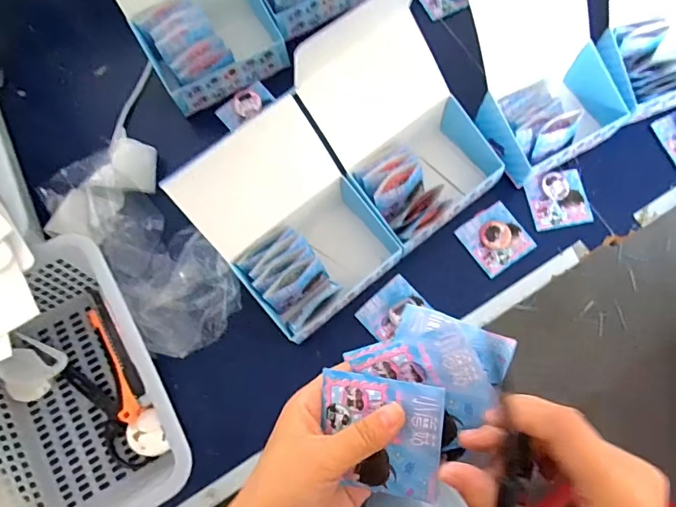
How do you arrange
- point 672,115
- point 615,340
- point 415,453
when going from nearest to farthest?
point 415,453 → point 672,115 → point 615,340

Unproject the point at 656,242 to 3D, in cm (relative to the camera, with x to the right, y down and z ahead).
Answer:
(90.6, -3.0, 125.3)

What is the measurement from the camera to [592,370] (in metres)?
1.231

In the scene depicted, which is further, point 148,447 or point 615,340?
point 615,340

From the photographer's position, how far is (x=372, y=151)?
0.501 meters

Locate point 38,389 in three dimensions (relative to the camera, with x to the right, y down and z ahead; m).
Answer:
(-0.307, 0.141, 0.505)

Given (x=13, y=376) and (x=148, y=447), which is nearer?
(x=148, y=447)

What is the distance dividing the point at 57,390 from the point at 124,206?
0.208 meters

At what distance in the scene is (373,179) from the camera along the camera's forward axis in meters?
0.498

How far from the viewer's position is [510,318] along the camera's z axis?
49.44 inches

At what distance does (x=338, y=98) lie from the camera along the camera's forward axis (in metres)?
0.465

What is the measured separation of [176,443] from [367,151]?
0.334m

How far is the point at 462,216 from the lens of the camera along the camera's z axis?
53.9cm

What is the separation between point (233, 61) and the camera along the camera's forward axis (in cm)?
56.6

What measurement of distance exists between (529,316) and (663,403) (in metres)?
0.451

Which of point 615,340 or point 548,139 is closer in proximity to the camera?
point 548,139

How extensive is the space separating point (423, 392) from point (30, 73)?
65.9 cm

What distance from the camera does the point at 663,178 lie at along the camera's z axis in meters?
0.550

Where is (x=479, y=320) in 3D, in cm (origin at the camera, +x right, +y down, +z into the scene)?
(15.6, 7.4, 49.7)

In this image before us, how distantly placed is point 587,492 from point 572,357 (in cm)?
121.3

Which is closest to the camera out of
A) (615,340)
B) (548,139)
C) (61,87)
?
(548,139)

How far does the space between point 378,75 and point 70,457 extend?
1.633ft

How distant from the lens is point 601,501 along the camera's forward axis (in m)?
0.175
